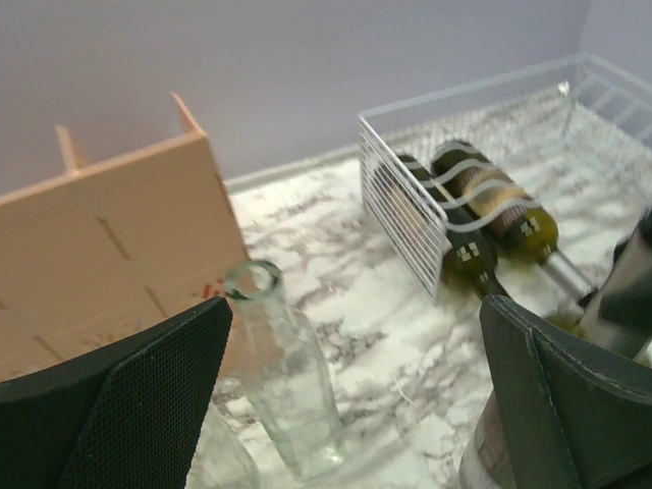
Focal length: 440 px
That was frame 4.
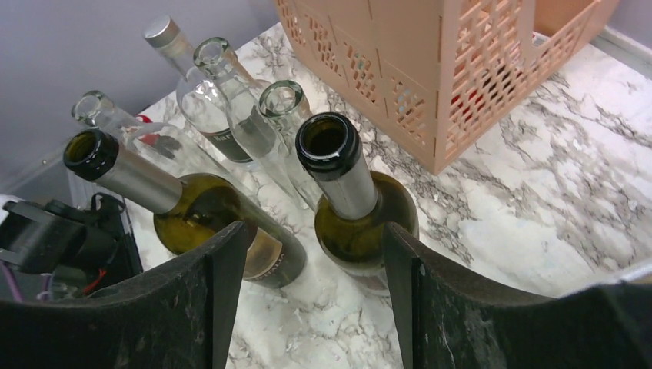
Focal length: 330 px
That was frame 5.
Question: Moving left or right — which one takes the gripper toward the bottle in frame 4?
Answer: Right

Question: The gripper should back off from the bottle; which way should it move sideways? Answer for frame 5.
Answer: Right

